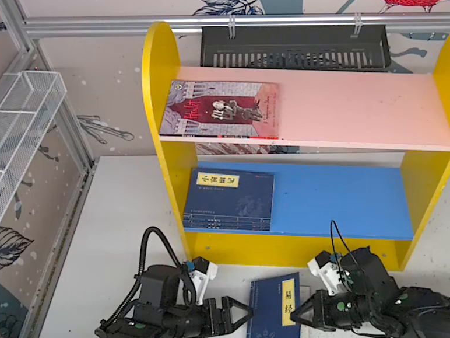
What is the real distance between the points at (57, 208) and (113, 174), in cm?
17.2
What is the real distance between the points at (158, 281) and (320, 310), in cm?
28.7
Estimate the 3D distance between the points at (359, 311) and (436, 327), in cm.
15.8
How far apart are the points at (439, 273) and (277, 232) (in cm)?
40.5
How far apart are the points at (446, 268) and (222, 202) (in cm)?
54.9
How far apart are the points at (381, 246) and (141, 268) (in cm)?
58.6
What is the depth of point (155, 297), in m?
0.684
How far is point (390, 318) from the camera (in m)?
0.666
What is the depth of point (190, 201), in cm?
91.4
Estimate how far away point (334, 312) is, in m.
0.759
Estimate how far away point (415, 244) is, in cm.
90.5
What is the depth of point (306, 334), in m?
0.886
